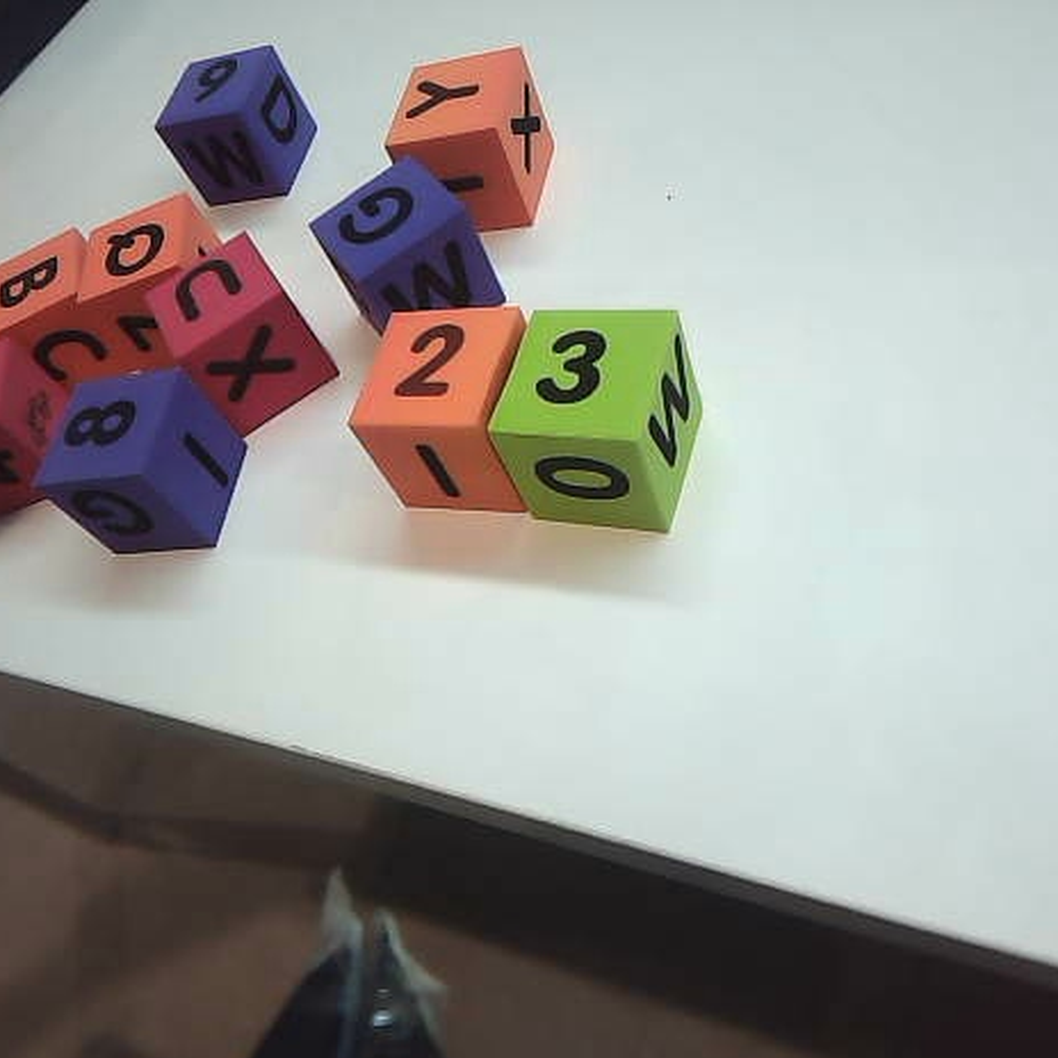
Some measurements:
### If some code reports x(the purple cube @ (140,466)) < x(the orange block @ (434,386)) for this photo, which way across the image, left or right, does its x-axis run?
right

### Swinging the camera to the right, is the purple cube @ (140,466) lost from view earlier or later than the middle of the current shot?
earlier

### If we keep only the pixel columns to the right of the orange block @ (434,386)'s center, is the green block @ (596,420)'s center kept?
yes

